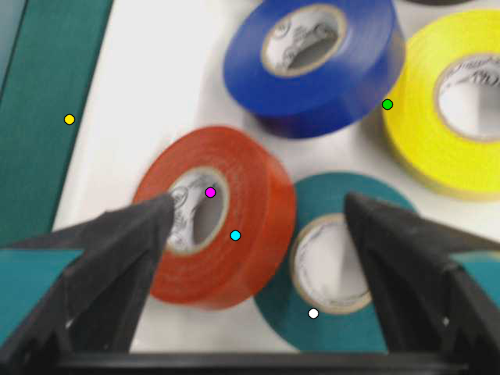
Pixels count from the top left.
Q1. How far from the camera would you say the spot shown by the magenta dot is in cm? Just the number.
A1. 21.5

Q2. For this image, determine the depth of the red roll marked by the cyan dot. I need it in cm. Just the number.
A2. 17.8

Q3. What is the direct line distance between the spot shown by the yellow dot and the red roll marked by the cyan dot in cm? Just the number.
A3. 12.4

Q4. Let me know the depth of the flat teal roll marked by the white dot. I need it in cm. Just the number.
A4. 18.4

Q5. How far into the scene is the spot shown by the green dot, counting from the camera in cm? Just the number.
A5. 19.0

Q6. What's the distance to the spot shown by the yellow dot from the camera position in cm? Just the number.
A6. 25.2

